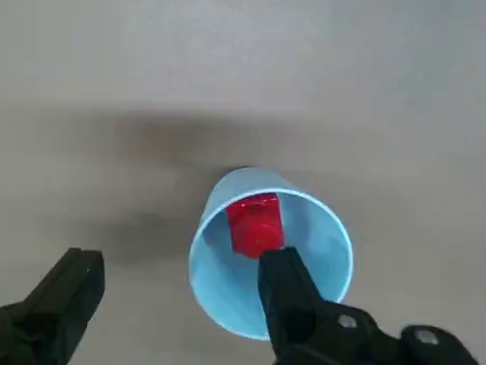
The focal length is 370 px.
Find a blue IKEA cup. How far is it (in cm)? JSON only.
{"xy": [228, 288], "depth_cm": 20.0}
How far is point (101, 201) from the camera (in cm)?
24.7
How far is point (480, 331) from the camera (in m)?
0.270
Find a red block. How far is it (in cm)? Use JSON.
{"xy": [254, 224], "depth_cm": 20.0}
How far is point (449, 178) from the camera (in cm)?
25.0
